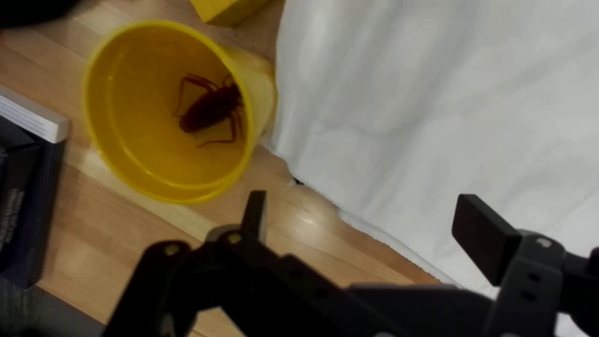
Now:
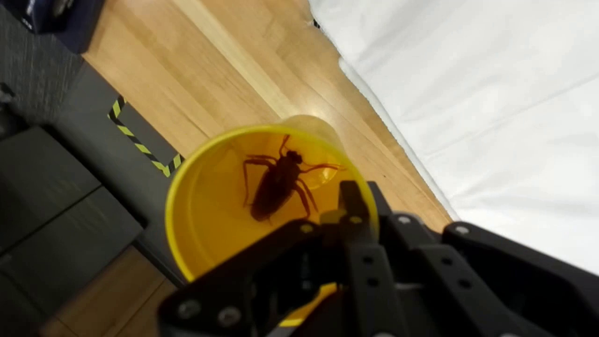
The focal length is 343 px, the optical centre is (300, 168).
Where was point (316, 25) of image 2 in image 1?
[299, 183]
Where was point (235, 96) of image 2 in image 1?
hidden
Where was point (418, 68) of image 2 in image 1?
[433, 195]
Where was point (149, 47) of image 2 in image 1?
[112, 255]
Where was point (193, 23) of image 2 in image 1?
[157, 216]
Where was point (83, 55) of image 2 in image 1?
[37, 284]
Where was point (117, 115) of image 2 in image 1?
hidden
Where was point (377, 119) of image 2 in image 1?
[404, 261]
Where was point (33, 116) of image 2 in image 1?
[12, 324]
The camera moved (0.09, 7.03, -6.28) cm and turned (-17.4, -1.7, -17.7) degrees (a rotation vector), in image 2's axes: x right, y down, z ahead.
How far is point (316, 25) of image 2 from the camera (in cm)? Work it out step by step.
Same point in image 1: (299, 183)
Lens distortion: small
Corrected for the turn = (299, 183) rotated by (17.4, 1.7, 17.7) degrees = (321, 79)
Disparity in y = 79 - 25 = 54 px
Pixels from centre = 79 - 168 = -89 px
Depth = (focal length × move down - pixels from centre × move ahead) / disparity = (343 × 7.03 - (-89) × (-6.28)) / 54 = (2411.29 - 558.92) / 54 = 1852.37 / 54 = 34.3 cm
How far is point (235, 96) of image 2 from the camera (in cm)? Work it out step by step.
Same point in image 1: hidden, so can't triangulate
Estimated depth ≈ 42.9 cm
